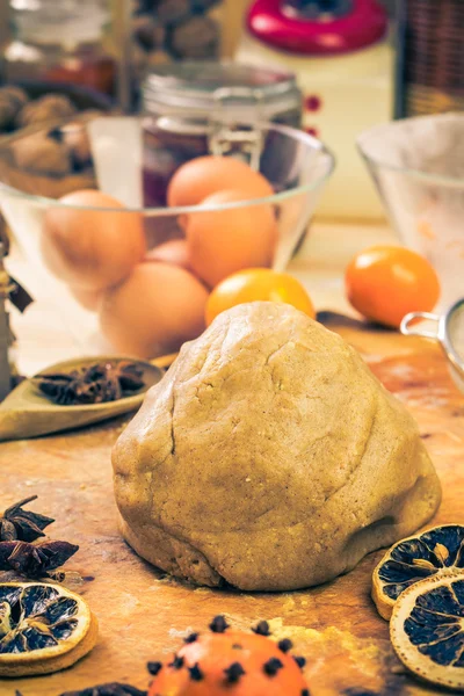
[request] Does a 100 mm opening suffice to grasp the brown egg @ (153, 310) across its width?
A. Yes
B. No
[reply] A.
[request] Wider than 190 mm? I mean the glass jar @ (209, 115).
A. Yes
B. No
[reply] B.
[request] Does the kneaded gingerbread dough have a width larger than 67 mm?
A. Yes
B. No
[reply] A.
[request] Measure the straight-line distance from the kneaded gingerbread dough @ (270, 458) to the jar lid @ (217, 86).
A. 48 mm
B. 189 mm
C. 95 mm
D. 374 mm
[reply] D.
[request] If you measured from the camera, would the glass jar @ (209, 115) or the small orange @ (258, 291) be closer?
A. the small orange
B. the glass jar
[reply] A.
[request] Tell me how far into the scene the jar lid @ (217, 86) sits, measured from the camera.
A. 908 mm
B. 639 mm
[reply] A.
[request] How long would the jar lid @ (217, 86) be if I held it up to a ruler?
A. 372 mm
B. 91 mm
C. 184 mm
D. 45 mm
[reply] B.
